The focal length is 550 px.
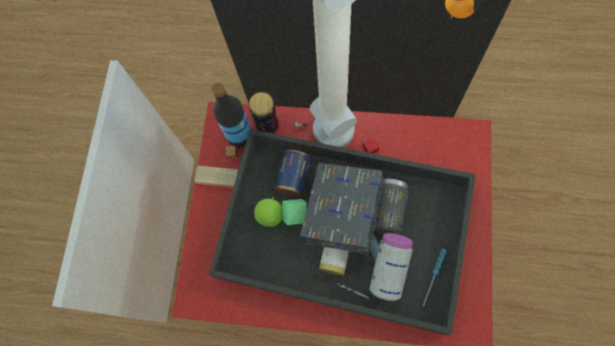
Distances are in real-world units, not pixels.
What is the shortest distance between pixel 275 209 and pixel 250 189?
0.129 meters

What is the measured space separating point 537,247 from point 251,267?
1137 mm

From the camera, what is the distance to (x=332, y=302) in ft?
4.396

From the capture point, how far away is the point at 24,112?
7.578ft

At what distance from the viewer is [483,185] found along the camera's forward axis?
4.866 ft

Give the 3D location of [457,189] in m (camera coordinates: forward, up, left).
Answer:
(1.481, -0.042, -0.397)

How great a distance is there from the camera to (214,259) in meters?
1.386

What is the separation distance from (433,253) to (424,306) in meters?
0.135

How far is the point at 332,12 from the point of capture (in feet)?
3.084

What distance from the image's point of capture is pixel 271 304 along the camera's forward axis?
1.419 metres

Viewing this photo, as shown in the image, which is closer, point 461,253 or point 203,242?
point 461,253

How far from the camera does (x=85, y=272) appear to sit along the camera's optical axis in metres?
1.347

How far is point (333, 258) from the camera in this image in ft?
4.524

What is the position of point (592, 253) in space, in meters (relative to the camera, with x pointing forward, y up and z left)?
(2.013, -0.285, -1.017)

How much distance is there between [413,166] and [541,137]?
0.965 meters

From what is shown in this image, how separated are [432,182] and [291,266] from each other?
0.439m

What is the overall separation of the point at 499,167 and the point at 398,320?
3.366ft

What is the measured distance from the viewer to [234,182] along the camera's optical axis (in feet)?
4.918

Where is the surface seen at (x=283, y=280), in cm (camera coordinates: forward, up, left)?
(143.3, -27.9, 6.3)
